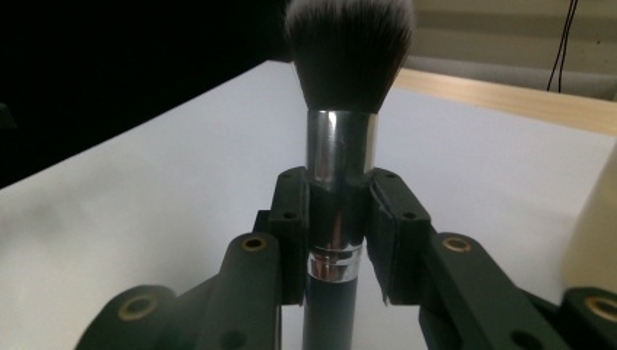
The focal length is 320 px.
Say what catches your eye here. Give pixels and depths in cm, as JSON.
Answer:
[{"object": "makeup brush", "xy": [342, 146], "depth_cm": 7.7}]

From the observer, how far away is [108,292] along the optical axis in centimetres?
24.8

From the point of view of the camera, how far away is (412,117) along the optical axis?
13.95 inches

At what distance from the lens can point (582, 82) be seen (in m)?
1.162

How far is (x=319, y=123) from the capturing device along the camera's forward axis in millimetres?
79

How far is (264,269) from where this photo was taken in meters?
0.055

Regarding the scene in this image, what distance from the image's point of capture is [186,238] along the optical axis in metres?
0.276

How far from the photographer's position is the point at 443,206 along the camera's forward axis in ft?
0.809

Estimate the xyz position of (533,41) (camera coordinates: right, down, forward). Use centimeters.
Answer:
(85.3, -50.1, 118.6)

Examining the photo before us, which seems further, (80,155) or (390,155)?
(80,155)

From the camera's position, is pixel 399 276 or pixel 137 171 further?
pixel 137 171

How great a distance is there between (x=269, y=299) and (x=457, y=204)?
9.13 inches

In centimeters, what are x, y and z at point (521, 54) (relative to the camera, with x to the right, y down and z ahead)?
(84.4, -47.1, 123.8)

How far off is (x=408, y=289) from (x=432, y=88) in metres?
0.420

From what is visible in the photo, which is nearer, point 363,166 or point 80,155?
point 363,166

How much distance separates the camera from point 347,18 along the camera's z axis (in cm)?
7.1

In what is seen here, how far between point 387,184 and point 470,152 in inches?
9.65

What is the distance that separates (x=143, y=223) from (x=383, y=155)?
0.798 feet
